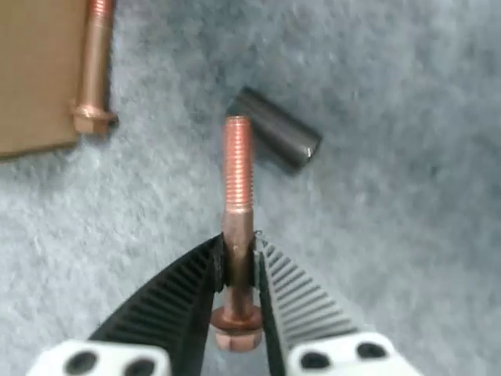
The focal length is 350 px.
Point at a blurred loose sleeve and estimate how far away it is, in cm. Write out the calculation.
Location: (278, 137)
Edge pixels: (230, 106), (311, 159)
Apparent size = √((311 − 230)² + (159 − 106)²) = 97 px
Real size ≈ 3.9 cm
Distance from the camera = focal length × real size / apparent size = 350 × 3.9 / 97 = 14.1 cm
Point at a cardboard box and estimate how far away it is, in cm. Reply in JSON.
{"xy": [35, 78], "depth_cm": 13.4}
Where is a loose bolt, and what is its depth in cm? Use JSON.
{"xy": [95, 63], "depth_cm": 15.6}
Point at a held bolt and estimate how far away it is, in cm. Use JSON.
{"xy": [236, 173], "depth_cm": 12.4}
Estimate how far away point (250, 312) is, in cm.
12.6
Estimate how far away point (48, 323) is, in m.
0.226
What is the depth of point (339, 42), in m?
0.126
